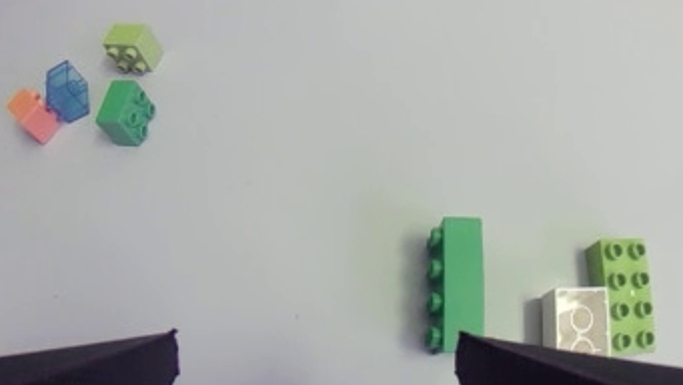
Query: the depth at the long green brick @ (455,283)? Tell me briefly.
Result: Close to 20 centimeters.
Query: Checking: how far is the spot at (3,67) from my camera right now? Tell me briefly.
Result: It's about 32 centimeters away.
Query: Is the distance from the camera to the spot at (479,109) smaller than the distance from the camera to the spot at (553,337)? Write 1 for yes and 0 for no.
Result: 0
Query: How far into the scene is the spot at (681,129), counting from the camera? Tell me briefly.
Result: About 26 centimeters.
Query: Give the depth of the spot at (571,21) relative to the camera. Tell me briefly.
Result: About 30 centimeters.
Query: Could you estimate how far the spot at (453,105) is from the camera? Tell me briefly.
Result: About 27 centimeters from the camera.
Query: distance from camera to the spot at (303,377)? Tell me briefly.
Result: Estimated at 21 centimeters.
